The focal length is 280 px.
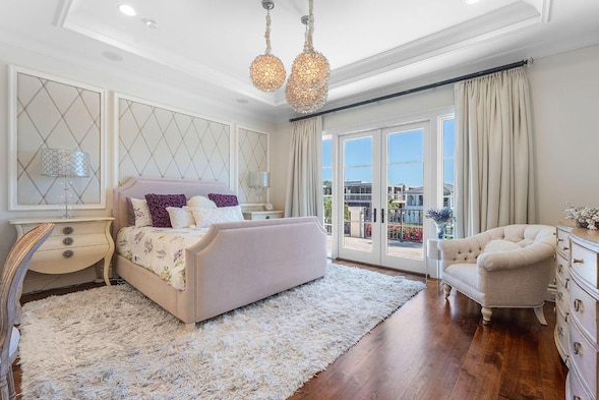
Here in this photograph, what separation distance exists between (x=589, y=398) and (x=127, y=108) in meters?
4.68

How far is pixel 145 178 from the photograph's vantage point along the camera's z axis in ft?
12.2

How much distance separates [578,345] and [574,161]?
2.37m

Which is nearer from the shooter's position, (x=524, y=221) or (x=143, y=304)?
(x=143, y=304)

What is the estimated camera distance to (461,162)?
11.4 ft

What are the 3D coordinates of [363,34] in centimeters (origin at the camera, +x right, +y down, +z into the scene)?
(69, -180, 303)

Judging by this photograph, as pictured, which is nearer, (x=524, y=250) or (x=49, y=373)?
(x=49, y=373)

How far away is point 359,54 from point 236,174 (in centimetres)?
274

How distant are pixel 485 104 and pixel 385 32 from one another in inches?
56.9

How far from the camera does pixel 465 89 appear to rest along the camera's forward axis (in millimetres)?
3478

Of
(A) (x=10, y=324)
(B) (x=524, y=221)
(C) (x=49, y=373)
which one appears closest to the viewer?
(A) (x=10, y=324)

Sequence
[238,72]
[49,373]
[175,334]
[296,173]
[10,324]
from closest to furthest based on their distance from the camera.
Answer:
1. [10,324]
2. [49,373]
3. [175,334]
4. [238,72]
5. [296,173]

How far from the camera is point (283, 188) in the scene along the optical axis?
553cm

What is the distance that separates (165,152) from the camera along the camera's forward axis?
3966 mm

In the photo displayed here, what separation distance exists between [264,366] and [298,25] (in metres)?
3.05

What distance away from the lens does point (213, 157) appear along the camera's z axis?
4.56 metres

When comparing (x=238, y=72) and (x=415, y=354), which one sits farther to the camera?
(x=238, y=72)

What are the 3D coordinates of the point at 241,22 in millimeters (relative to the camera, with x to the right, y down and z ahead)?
(-591, -1784, 2775)

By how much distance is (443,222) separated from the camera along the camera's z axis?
342 cm

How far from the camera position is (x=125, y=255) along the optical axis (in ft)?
10.2

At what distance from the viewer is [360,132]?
4540mm

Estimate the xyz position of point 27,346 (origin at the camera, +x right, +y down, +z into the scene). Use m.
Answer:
(-1.88, 1.01, 1.84)

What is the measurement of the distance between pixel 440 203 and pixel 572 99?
1639 mm
